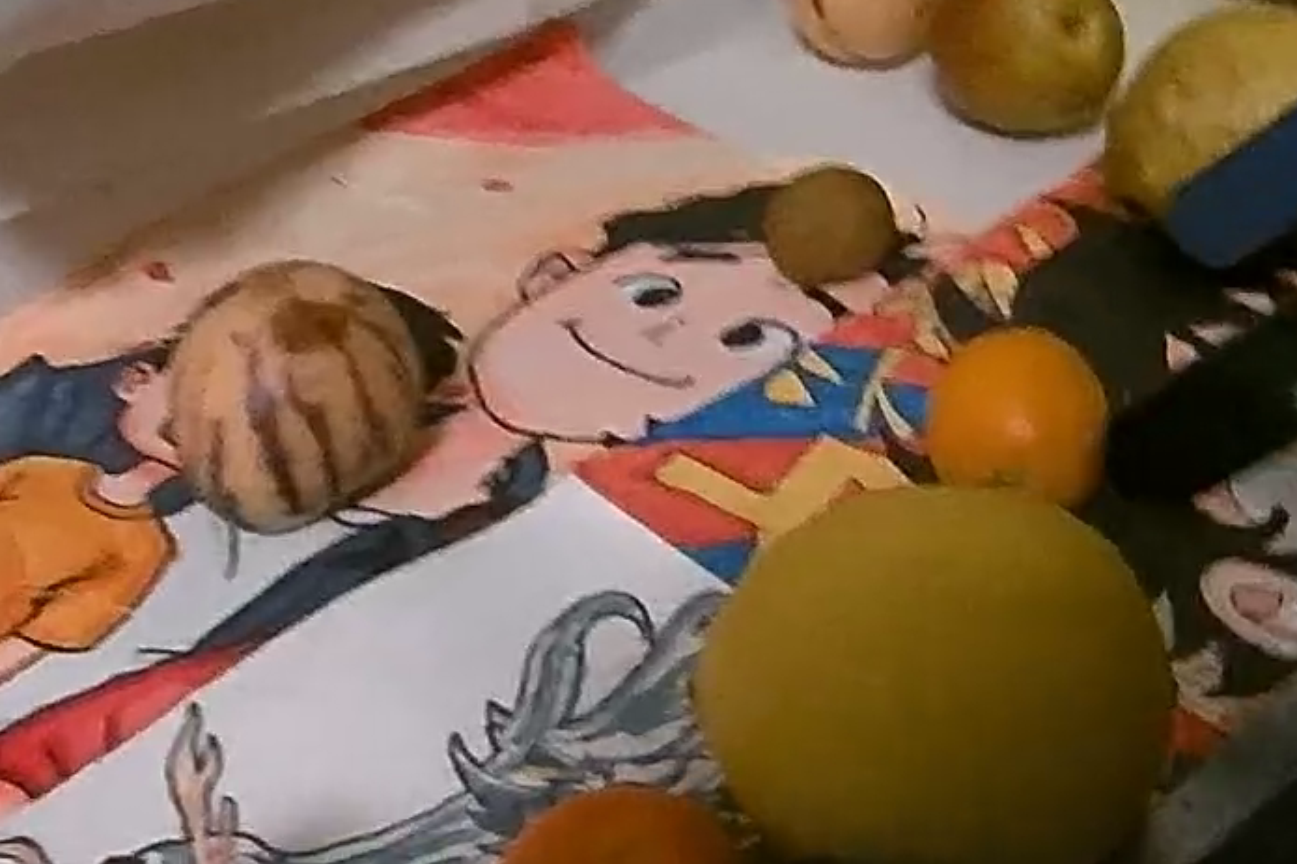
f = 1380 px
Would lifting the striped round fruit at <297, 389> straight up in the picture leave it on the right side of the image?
no
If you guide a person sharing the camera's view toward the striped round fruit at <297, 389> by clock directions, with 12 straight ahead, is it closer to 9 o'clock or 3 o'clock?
9 o'clock
